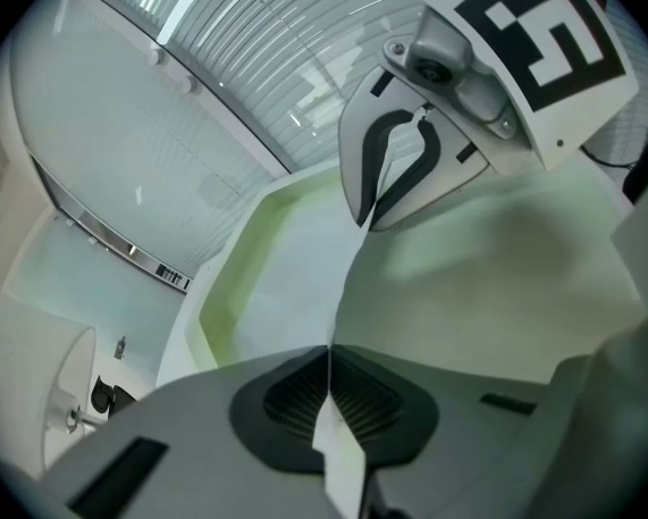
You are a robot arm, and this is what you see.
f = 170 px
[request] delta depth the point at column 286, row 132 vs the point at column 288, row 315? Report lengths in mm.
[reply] 67 mm
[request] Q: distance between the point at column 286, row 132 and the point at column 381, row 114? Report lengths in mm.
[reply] 268 mm
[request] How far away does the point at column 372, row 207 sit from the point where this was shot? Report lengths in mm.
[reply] 132 mm
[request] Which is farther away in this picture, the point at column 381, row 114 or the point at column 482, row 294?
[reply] the point at column 482, row 294
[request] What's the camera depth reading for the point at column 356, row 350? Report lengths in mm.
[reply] 97 mm
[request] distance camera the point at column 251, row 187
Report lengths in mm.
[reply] 379 mm
